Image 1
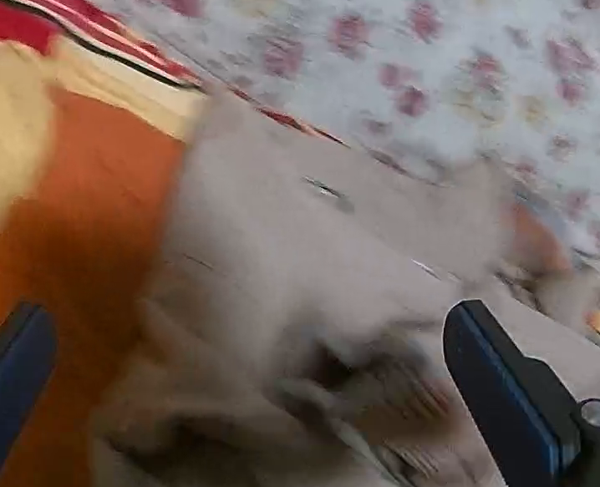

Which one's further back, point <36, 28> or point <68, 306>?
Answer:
Point <36, 28>.
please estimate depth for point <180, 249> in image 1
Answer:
19.9 cm.
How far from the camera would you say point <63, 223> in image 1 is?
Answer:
19.1 cm.
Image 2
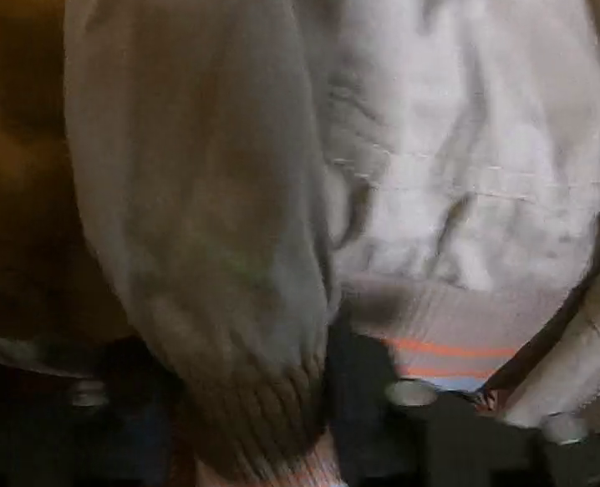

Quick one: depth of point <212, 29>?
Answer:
7.3 cm.
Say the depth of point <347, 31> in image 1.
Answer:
31.9 cm.
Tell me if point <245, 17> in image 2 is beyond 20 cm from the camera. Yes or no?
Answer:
No.
